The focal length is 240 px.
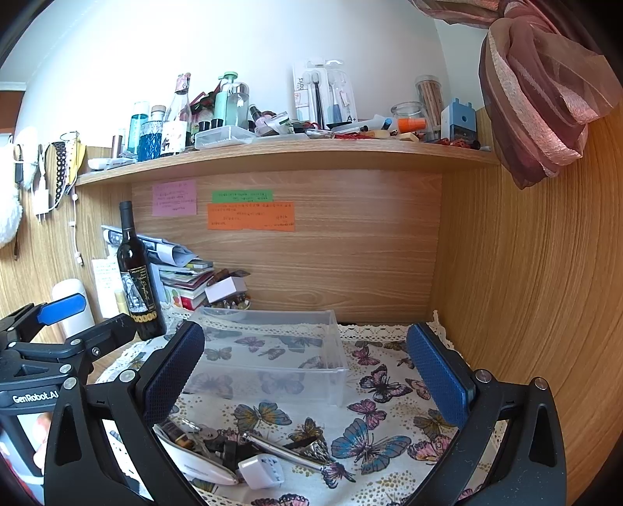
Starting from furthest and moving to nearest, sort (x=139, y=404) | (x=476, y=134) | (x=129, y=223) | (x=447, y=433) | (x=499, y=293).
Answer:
1. (x=129, y=223)
2. (x=476, y=134)
3. (x=499, y=293)
4. (x=447, y=433)
5. (x=139, y=404)

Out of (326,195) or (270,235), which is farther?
(270,235)

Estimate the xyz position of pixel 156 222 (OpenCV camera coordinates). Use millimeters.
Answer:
(-394, -95, 544)

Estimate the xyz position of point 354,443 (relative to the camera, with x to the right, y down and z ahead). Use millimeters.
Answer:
(60, 227, 225)

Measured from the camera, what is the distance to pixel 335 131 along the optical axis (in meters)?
0.268

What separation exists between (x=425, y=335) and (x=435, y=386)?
0.024 metres

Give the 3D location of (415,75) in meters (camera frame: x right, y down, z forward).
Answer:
(0.251, -0.419, 0.390)

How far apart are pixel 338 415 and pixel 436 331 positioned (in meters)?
0.266

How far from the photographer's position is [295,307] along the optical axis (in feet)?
1.817

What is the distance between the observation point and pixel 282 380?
0.278 m

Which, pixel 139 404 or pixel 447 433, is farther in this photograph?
pixel 447 433

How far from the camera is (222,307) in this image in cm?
48.8

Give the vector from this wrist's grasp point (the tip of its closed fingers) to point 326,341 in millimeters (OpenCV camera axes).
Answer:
(37, 118, 301)

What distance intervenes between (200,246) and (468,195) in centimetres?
57.7

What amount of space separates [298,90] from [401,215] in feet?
1.090

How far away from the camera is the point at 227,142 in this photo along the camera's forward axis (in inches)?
10.03

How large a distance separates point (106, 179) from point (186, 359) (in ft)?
1.443

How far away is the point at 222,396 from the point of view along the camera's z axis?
294mm

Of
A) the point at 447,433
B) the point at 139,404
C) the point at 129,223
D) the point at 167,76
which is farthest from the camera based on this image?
the point at 167,76

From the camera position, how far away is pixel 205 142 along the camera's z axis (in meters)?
0.258

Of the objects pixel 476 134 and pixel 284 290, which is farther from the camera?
pixel 284 290

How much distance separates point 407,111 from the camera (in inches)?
12.79

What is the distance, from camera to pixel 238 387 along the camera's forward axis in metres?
0.285

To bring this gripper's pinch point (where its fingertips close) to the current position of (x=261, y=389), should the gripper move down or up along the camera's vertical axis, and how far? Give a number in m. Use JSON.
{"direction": "down", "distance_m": 0.139}

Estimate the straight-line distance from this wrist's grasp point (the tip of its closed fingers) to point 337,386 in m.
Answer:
0.205

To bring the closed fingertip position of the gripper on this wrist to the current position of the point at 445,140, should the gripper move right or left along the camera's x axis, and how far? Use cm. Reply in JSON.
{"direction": "right", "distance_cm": 17.4}

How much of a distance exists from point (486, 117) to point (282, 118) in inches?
11.53
